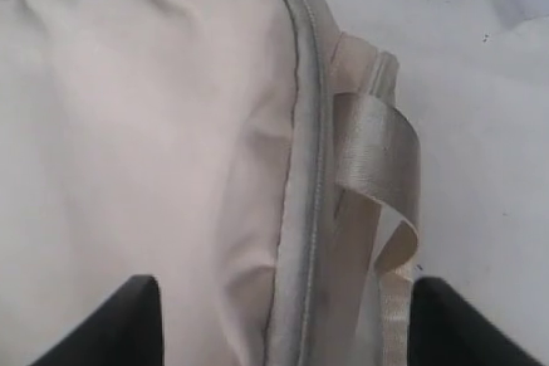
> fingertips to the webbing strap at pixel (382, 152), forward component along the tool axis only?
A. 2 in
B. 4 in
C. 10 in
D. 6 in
B. 4 in
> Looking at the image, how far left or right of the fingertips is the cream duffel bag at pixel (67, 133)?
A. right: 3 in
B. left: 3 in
B. left: 3 in
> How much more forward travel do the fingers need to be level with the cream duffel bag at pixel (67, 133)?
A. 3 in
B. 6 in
A. 3 in
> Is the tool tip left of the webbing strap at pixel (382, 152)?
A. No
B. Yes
B. Yes
